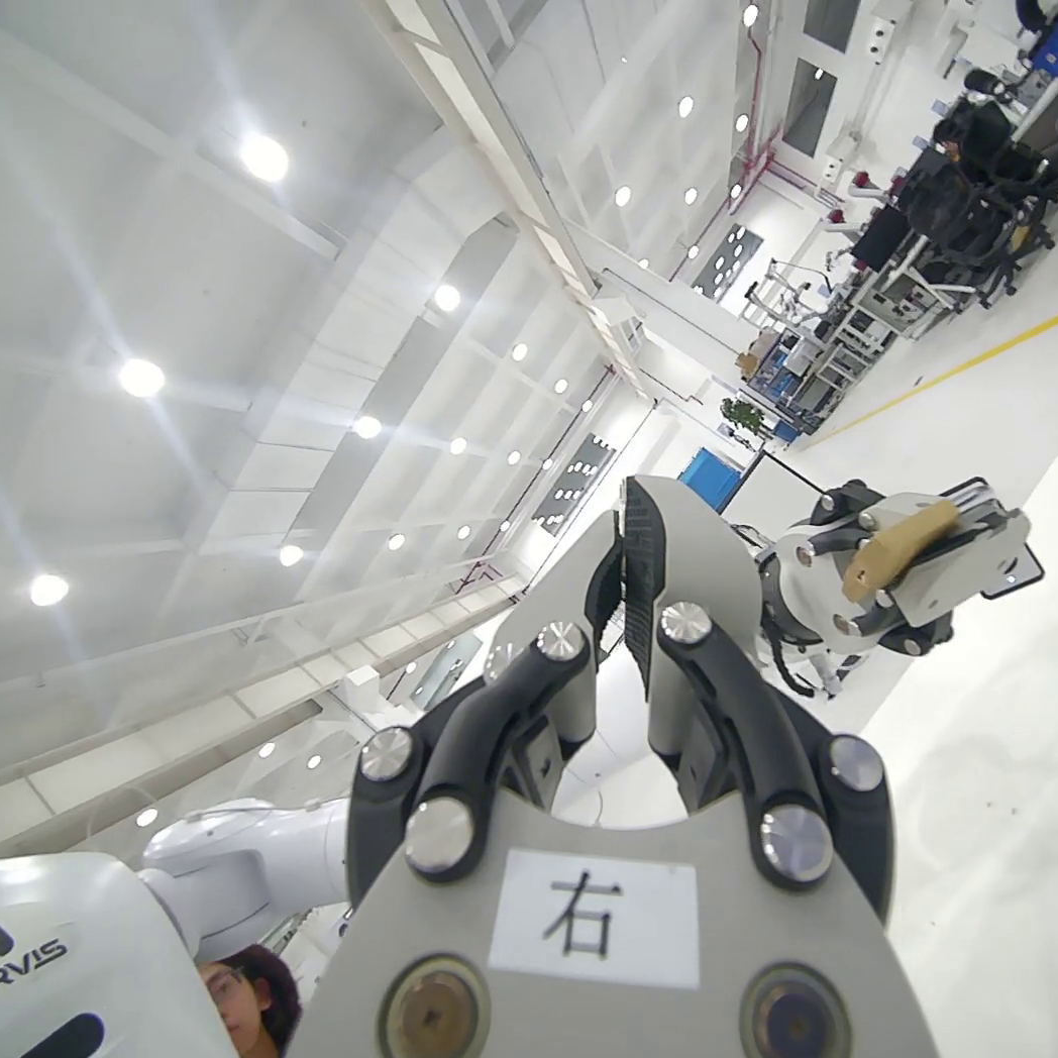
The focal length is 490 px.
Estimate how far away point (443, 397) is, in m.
4.418
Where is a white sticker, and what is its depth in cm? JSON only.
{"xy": [569, 916], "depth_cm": 5.0}
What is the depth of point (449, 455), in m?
5.022
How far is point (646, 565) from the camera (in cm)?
11.0
